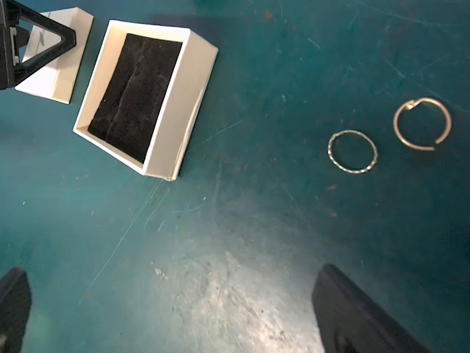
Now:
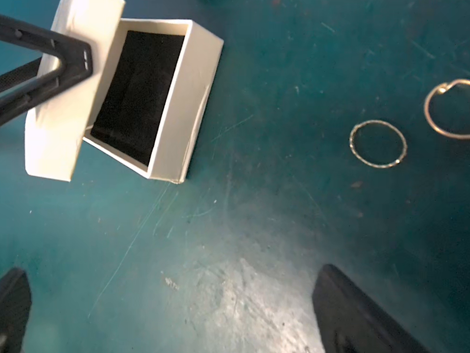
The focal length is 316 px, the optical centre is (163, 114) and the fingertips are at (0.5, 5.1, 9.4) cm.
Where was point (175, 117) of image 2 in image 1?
[171, 118]
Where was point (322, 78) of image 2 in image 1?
[306, 89]
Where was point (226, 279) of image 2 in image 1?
[212, 270]
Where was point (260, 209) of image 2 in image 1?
[245, 206]
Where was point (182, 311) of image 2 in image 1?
[169, 299]
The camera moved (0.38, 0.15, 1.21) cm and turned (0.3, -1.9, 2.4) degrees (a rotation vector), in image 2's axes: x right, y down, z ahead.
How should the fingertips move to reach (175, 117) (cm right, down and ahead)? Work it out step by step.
Same point in image 1: (171, 118)
Lens distortion: small
Corrected for the turn = (171, 118) rotated by (-0.3, 1.9, -2.4) degrees = (182, 119)
Parallax in x = 182 − 175 = 7 px, too small to triangulate
Depth by eye ≈ 17.9 cm
Right of the camera = (x − centre x) × depth ÷ focal length = (175 − 163) × 17.9 ÷ 316 = 0.7 cm
Down from the camera = (y − centre y) × depth ÷ focal length = (117 − 114) × 17.9 ÷ 316 = 0.2 cm
Offset = (right, down, depth) − fingertips = (0.7, 0.2, 17.9) − (0.5, 5.1, 9.4) = (0.2, -4.9, 8.5) cm
Would the fingertips close on that exact spot? no
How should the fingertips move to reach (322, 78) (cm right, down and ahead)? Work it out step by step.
Same point in image 1: (306, 89)
Lens distortion: small
Corrected for the turn = (306, 89) rotated by (-0.3, 1.9, -2.4) degrees = (318, 84)
Parallax in y = 84 − 78 = 6 px, too small to triangulate
Depth by eye ≈ 15.2 cm
Right of the camera = (x − centre x) × depth ÷ focal length = (322 − 163) × 15.2 ÷ 316 = 7.6 cm
Down from the camera = (y − centre y) × depth ÷ focal length = (78 − 114) × 15.2 ÷ 316 = -1.7 cm
Offset = (right, down, depth) − fingertips = (7.6, -1.7, 15.2) − (0.5, 5.1, 9.4) = (7.1, -6.8, 5.8) cm
Would the fingertips close on that exact spot? no
